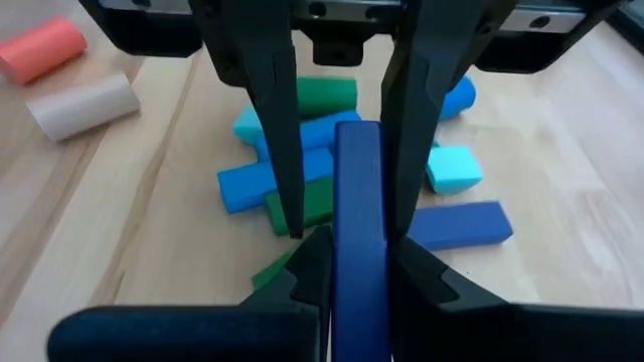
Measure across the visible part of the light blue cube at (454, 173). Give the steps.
Actual span ≈ 3.2 cm
Endpoints: (447, 147), (460, 191)
Span in pixels = √((460 - 447)² + (191 - 147)²) = 46 px
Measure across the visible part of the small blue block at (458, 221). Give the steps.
Actual span ≈ 2.6 cm
Endpoints: (457, 205), (461, 246)
Span in pixels = √((461 - 457)² + (246 - 205)²) = 41 px
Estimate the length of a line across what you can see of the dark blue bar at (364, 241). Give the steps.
Actual span ≈ 1.4 cm
Endpoints: (334, 242), (385, 241)
Span in pixels = √((385 - 334)² + (242 - 241)²) = 51 px
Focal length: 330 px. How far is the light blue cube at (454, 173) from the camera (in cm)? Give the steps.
Depth = focal length × actual span / span in pixels = 330 × 3.2 / 46 = 23.0 cm
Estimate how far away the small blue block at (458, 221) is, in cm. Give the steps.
Depth = focal length × actual span / span in pixels = 330 × 2.6 / 41 = 20.9 cm
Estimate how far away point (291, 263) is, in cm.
7.6
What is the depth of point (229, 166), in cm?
22.5
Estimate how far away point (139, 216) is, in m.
0.196
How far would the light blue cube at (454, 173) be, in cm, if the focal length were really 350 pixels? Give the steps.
Depth = focal length × actual span / span in pixels = 350 × 3.2 / 46 = 24.3 cm
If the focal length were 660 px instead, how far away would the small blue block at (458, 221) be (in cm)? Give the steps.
Depth = focal length × actual span / span in pixels = 660 × 2.6 / 41 = 41.9 cm
